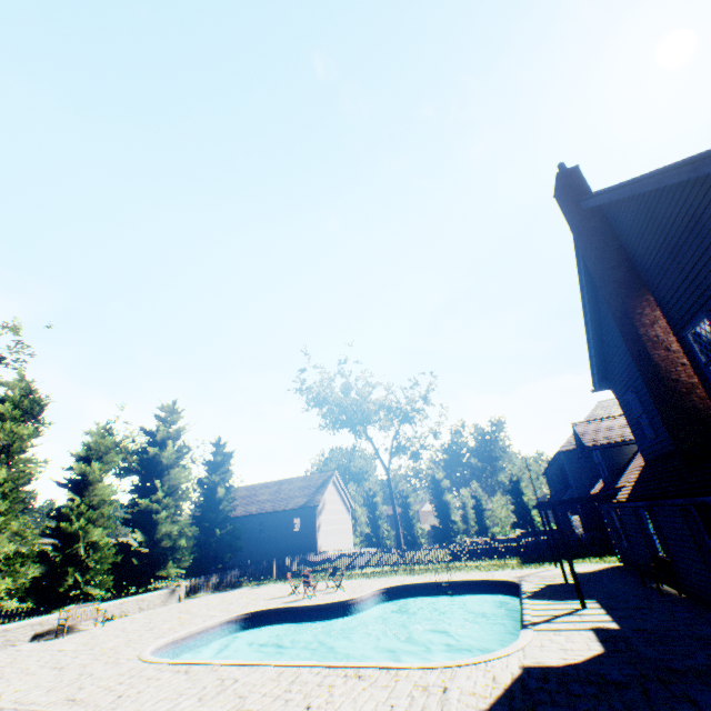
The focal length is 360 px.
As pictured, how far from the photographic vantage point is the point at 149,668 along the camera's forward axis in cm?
1007

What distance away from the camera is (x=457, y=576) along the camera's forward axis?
66.5 feet

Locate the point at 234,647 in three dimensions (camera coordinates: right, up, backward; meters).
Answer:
(-5.29, -12.80, -15.60)

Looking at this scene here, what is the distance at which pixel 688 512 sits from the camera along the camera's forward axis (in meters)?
9.71

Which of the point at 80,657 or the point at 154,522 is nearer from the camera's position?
the point at 80,657

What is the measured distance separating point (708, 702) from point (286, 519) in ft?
137

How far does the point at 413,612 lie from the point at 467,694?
14.5 metres

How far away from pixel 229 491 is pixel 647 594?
99.5 feet

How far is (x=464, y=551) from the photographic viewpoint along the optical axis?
83.8ft

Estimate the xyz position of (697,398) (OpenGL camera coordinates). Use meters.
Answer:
(7.31, -0.92, -7.61)

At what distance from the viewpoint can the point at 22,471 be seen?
1811cm

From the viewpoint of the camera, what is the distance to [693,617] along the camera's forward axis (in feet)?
30.8

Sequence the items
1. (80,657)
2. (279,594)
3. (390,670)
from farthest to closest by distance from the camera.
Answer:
(279,594), (80,657), (390,670)

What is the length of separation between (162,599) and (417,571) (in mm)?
15804

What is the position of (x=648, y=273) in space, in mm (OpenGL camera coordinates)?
(7025, 1960, -8531)

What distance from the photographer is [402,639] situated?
18.4 m

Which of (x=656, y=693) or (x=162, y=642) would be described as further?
(x=162, y=642)

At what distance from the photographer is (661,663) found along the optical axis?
6.99m

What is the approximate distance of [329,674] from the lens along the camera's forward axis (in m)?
8.22

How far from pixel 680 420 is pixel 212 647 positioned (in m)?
18.2

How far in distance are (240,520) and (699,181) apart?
49.7 metres

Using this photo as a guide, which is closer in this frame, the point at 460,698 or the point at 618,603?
the point at 460,698

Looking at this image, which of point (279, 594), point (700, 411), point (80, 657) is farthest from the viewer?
point (279, 594)
